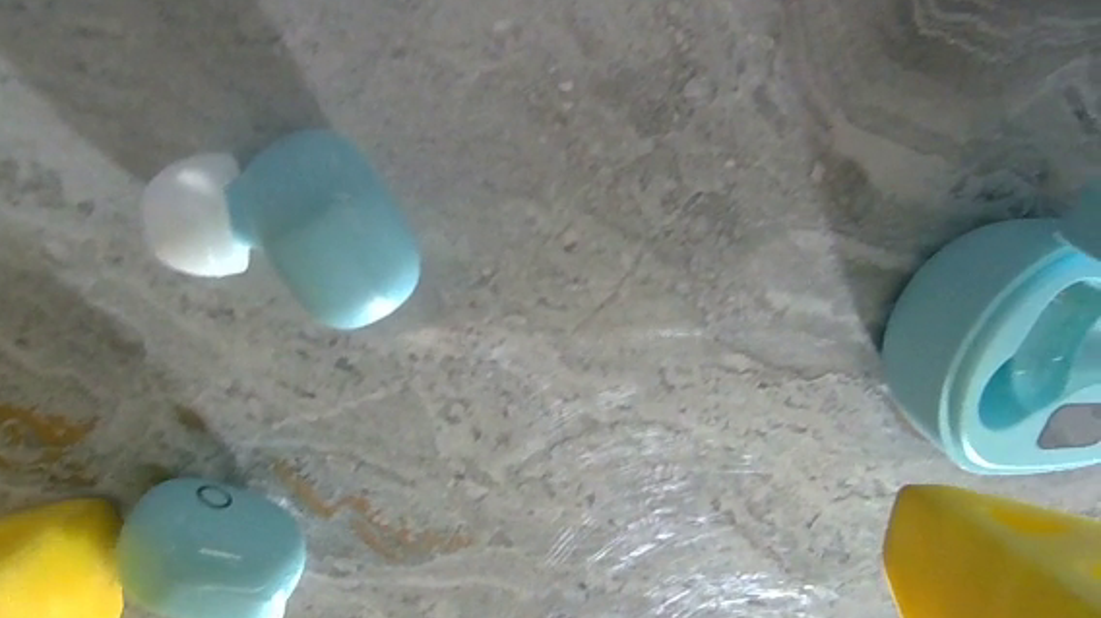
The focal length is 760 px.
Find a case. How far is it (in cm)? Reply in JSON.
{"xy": [1005, 343], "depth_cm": 10.4}
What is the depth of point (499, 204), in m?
0.093
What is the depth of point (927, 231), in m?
0.117
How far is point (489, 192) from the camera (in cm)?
9.2
